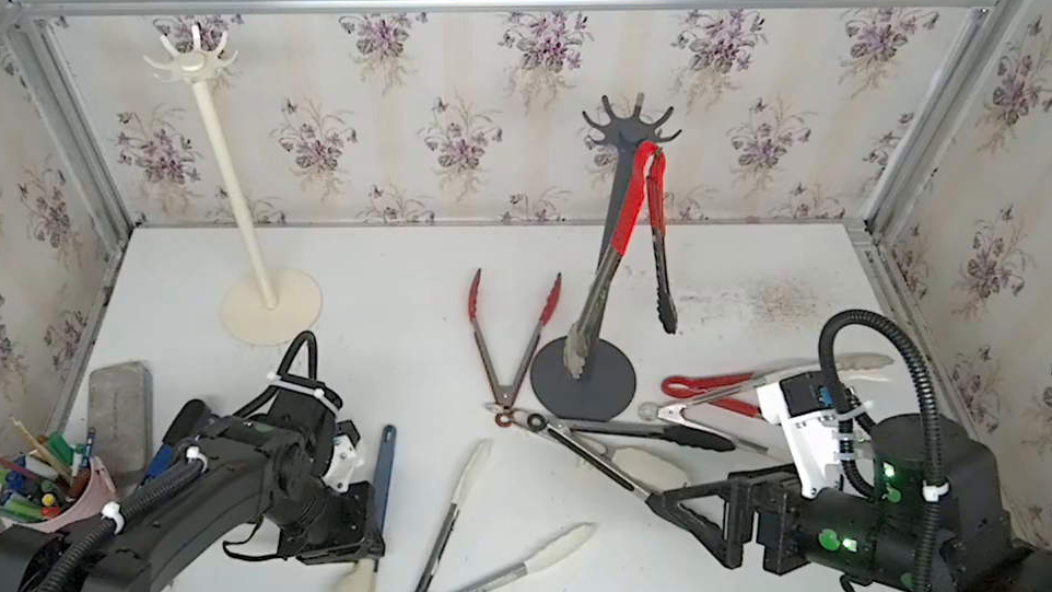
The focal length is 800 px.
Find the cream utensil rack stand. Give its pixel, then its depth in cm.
(264, 305), 112.1 cm
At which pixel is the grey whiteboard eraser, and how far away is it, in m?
(118, 397), 0.996 m
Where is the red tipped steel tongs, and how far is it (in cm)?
(503, 392), 102.5 cm
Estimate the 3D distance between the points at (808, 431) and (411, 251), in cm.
74.3
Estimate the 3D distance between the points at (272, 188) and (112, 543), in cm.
80.7
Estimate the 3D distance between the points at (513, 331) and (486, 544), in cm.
30.7
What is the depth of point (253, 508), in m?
0.614
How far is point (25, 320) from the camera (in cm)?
101.4
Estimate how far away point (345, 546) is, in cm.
77.1
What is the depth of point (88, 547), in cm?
45.8
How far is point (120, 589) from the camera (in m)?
0.438
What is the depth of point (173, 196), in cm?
122.8
